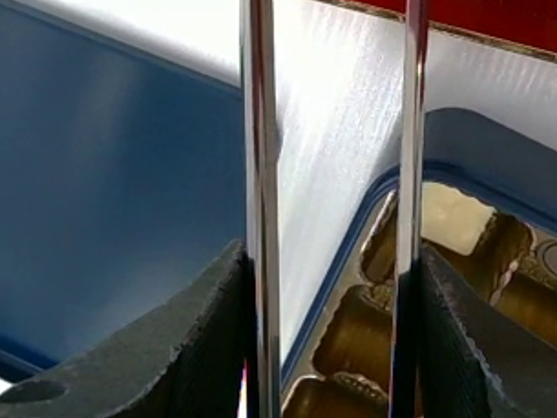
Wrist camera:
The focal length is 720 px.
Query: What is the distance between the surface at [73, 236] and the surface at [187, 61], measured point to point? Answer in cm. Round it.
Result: 10 cm
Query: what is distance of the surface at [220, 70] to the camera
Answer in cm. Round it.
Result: 27 cm
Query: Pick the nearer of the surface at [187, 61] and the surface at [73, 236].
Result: the surface at [187, 61]
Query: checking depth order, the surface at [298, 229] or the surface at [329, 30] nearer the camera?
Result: the surface at [329, 30]
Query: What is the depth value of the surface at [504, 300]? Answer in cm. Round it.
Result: 24 cm
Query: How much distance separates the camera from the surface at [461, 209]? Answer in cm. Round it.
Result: 23 cm
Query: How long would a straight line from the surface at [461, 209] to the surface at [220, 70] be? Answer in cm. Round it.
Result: 10 cm
